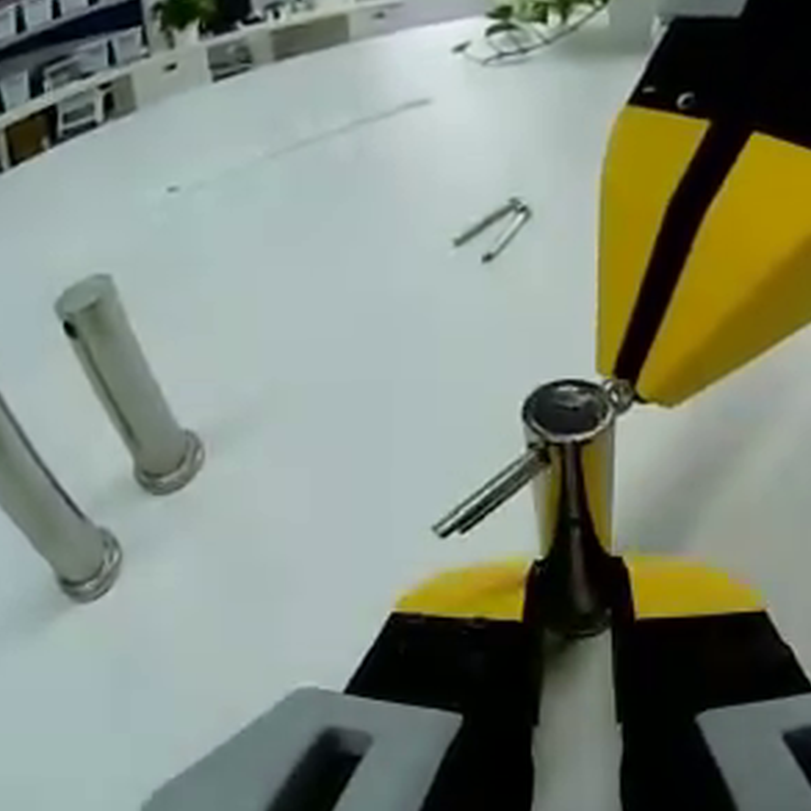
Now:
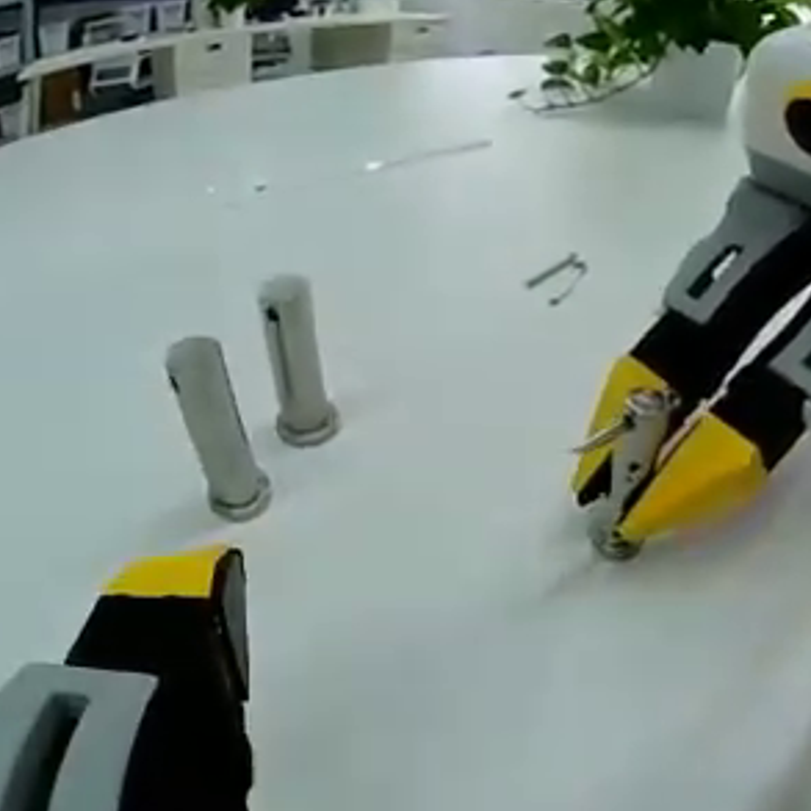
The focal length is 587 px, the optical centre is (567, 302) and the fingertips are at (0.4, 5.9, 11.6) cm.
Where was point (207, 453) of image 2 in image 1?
[22, 519]
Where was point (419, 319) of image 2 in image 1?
[321, 306]
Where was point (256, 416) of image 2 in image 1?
[107, 465]
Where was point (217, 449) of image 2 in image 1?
[29, 514]
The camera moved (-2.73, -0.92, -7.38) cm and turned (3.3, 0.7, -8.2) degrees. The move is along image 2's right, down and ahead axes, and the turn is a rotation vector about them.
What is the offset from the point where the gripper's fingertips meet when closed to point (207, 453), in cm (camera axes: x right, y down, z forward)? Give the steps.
Match in image 1: (22, 519)
Lens distortion: too large to triangulate
Estimated depth ≈ 16.0 cm
Right of the camera ≈ -11.7 cm
Down from the camera ≈ 4.9 cm
From the fingertips = (right, down, depth) - fingertips = (-11.7, 4.9, 16.0) - (0.4, 5.9, 11.6) = (-12.1, -1.0, 4.4) cm
Between the fingers? no
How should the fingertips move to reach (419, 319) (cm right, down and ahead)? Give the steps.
Match in image 1: (321, 306)
Lens distortion: too large to triangulate
Estimated depth ≈ 30.0 cm
Right of the camera ≈ -7.8 cm
Down from the camera ≈ 0.9 cm
From the fingertips = (right, down, depth) - fingertips = (-7.8, 0.9, 30.0) - (0.4, 5.9, 11.6) = (-8.2, -5.0, 18.4) cm
Between the fingers? no
